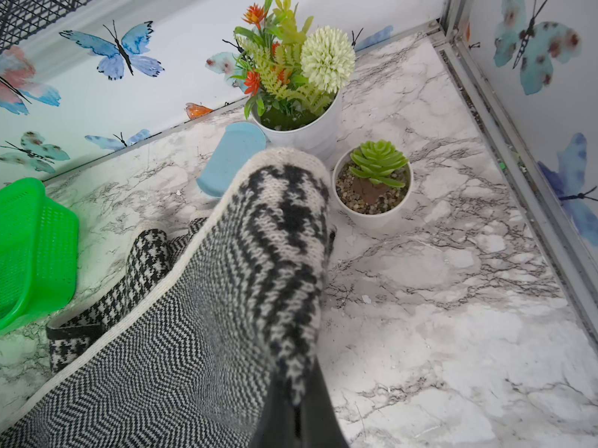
The point at (570, 21) further away than the point at (273, 379)? (Y/N)
Answer:
Y
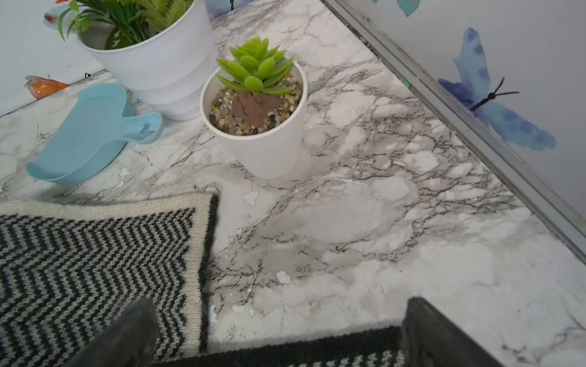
The point at (200, 180) further away than the point at (510, 234)? (Y/N)
Answer:
Y
